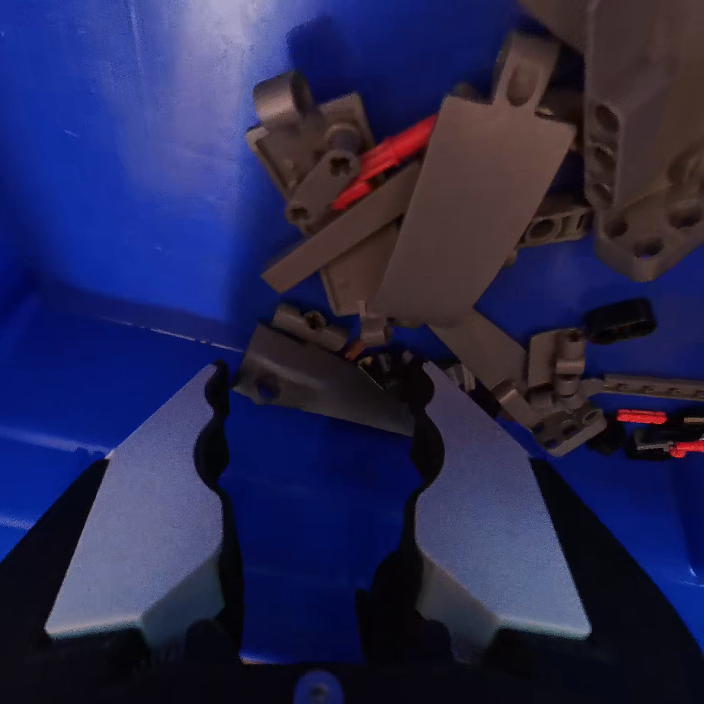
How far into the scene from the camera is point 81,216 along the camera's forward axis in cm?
11.8

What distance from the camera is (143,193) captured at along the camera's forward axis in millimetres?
111

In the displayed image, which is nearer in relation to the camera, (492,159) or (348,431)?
(492,159)

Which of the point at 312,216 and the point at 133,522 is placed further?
the point at 312,216

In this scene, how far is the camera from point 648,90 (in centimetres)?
7.4

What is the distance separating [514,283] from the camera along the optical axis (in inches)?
4.82

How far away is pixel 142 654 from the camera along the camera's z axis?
2.15 inches

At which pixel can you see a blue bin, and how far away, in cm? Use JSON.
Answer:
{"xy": [64, 176], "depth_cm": 10.9}

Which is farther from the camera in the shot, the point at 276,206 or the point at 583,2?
the point at 276,206

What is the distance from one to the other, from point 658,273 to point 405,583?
8.3cm

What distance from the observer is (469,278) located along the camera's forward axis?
105 millimetres

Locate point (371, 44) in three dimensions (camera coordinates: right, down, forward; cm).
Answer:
(0.3, -5.4, 8.4)

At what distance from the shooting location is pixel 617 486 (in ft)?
0.56

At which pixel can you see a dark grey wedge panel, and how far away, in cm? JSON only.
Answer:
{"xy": [319, 391], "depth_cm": 14.3}

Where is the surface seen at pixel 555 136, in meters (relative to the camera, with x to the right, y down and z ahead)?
(0.035, -0.036, 0.082)

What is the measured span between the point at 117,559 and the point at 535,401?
0.431ft

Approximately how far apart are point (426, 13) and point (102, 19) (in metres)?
0.06

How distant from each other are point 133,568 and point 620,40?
108 mm

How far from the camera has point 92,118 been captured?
9.8 cm
